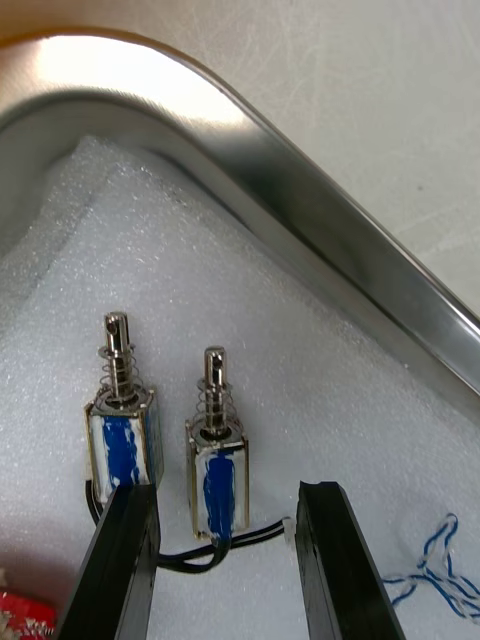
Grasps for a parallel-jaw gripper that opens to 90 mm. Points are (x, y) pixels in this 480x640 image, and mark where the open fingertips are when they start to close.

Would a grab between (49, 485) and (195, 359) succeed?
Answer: Yes

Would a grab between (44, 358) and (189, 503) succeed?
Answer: No

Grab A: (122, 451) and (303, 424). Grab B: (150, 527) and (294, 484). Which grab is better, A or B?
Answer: B

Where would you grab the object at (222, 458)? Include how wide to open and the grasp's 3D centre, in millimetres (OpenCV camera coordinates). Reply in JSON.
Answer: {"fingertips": [[207, 560], [242, 344]], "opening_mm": 75, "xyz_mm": [-2, 45, 116]}

